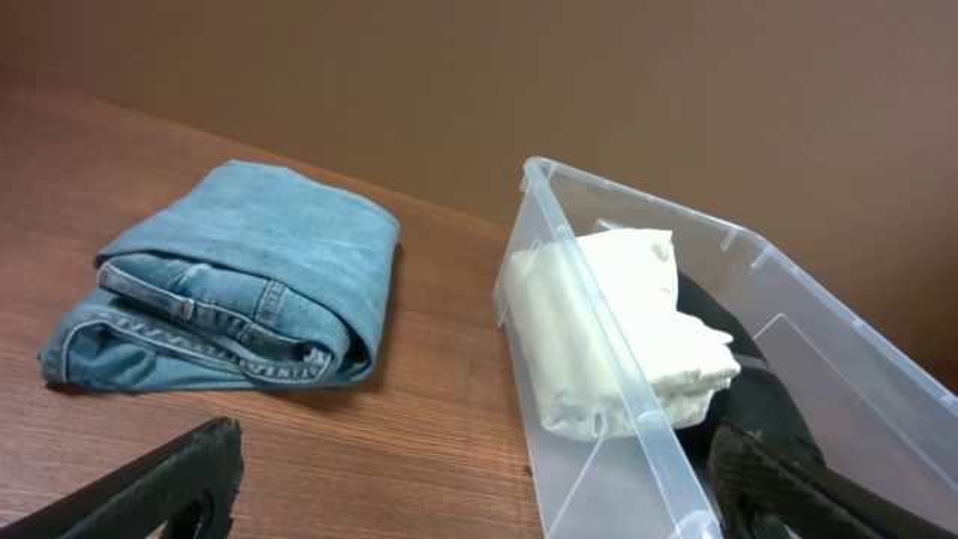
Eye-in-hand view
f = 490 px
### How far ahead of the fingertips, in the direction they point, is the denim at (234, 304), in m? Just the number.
0.173

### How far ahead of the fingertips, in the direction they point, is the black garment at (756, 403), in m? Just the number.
0.189

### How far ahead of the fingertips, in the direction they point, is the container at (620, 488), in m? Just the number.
0.079

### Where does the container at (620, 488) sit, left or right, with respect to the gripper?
right

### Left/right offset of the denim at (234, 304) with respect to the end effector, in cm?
left 14.4

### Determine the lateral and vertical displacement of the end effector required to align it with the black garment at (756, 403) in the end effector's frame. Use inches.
right 7.5 / down 6.2

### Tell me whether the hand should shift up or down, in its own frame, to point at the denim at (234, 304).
down

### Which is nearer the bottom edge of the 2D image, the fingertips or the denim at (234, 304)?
the fingertips

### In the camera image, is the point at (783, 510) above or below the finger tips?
below

